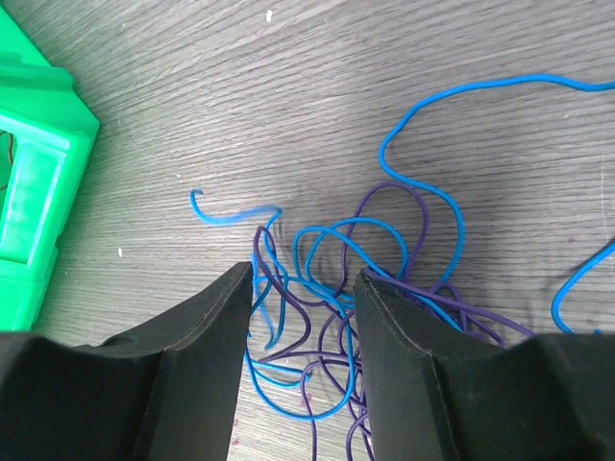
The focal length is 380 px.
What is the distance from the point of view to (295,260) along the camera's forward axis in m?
0.170

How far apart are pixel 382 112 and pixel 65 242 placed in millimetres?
255

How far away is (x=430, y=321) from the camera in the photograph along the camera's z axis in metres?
0.090

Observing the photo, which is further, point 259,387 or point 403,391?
point 259,387

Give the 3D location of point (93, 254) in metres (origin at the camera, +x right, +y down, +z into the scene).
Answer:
(-0.150, 0.017, 0.259)

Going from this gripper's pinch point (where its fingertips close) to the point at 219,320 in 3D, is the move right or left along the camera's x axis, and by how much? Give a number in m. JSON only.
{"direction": "left", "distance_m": 0.020}

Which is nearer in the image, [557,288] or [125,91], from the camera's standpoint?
[557,288]

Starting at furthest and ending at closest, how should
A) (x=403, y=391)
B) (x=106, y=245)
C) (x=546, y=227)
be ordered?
(x=106, y=245), (x=546, y=227), (x=403, y=391)

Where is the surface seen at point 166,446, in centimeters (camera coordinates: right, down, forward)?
(-2.6, 4.0, 6.9)

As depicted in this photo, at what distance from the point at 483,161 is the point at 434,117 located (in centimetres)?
2.2

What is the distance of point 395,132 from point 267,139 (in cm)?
5.8

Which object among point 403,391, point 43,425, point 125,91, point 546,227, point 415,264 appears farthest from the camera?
point 125,91

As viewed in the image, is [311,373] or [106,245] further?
[106,245]

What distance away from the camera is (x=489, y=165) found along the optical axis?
0.401 feet

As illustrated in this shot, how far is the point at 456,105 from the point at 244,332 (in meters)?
0.106

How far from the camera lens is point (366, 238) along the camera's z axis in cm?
15.1

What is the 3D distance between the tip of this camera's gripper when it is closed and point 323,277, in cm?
1.9

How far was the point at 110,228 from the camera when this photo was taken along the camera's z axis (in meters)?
0.241

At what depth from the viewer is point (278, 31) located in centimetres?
14.9

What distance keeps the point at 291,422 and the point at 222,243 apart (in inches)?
3.99

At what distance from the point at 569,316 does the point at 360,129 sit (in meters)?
0.095

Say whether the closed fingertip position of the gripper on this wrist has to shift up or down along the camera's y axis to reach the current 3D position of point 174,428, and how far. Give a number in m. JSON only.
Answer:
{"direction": "down", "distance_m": 0.019}

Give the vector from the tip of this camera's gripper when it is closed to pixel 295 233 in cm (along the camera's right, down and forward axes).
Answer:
(-0.3, -1.6, 1.9)

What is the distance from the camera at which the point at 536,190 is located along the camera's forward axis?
0.117m

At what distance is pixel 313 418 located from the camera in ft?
0.590

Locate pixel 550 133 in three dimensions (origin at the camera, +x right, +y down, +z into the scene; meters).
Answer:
(0.073, -0.029, 0.112)

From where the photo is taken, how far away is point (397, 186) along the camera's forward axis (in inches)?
5.50
